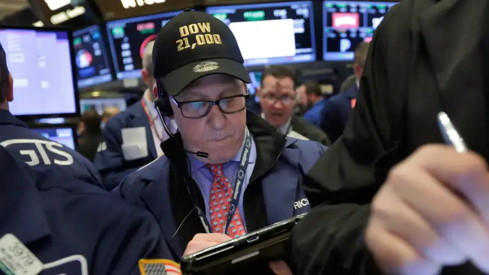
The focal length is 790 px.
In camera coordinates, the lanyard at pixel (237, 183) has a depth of 155.1 cm.
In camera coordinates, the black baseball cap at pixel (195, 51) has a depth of 158.0 cm.
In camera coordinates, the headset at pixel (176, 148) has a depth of 160.5 cm.
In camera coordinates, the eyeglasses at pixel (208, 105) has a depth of 155.9 cm.
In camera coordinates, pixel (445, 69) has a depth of 103.4 cm.
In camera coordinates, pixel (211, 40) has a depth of 160.0 cm.
